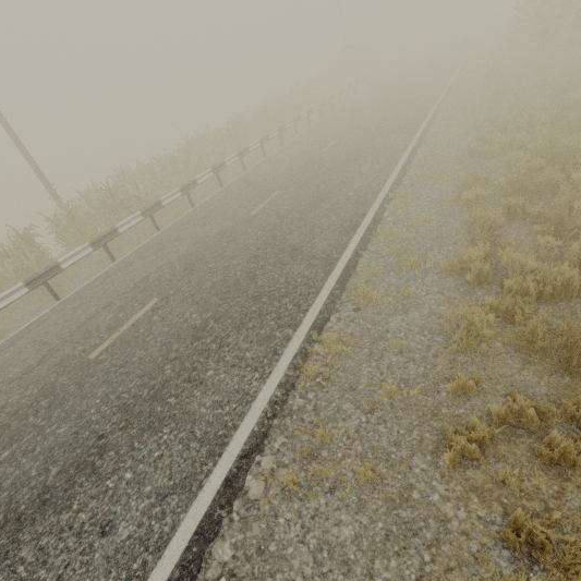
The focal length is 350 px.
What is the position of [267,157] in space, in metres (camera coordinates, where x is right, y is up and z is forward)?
(-1.11, 6.47, 17.11)

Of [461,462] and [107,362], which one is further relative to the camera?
[107,362]

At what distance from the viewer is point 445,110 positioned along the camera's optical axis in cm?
1539

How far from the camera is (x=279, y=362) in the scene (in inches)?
196

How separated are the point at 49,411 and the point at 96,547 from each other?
263 centimetres

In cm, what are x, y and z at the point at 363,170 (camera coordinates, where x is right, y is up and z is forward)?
(231, 377, 1104)

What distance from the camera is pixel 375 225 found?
7964mm

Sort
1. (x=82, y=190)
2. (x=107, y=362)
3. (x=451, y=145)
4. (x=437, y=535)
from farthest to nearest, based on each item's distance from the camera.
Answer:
(x=82, y=190)
(x=451, y=145)
(x=107, y=362)
(x=437, y=535)

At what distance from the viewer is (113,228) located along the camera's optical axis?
10.6m

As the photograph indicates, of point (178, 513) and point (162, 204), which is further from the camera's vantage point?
point (162, 204)

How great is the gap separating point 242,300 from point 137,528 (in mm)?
3789

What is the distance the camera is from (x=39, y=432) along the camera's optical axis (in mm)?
4965

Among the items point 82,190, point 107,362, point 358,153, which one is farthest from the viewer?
point 82,190

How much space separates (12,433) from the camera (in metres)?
5.10

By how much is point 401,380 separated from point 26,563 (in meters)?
4.41

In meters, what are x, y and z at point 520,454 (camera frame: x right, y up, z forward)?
(2.18, -1.55, 3.27)

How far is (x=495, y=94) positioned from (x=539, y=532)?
55.7 feet

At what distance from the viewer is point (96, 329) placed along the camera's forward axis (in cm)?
704

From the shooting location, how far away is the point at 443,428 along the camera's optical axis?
12.0 ft

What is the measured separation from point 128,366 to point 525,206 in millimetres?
7644

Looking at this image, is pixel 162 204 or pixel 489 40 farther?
pixel 489 40

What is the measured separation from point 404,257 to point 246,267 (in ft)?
10.7

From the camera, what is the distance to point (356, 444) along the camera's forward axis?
3.80 metres
